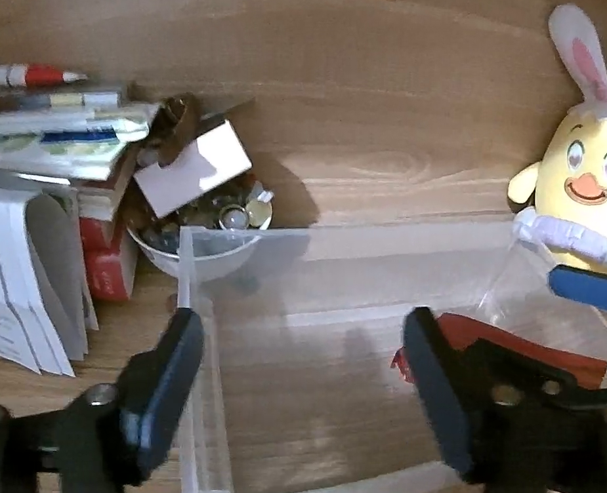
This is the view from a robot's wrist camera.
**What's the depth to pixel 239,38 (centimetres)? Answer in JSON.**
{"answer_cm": 26.8}

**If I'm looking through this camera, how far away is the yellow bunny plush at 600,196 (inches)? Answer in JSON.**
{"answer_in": 11.4}

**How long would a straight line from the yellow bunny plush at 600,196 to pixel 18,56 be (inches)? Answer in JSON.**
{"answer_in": 19.9}

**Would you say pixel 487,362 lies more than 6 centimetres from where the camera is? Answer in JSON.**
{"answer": true}

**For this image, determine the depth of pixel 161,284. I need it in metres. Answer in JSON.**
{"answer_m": 0.298}

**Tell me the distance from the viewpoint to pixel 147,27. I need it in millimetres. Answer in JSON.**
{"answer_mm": 246}

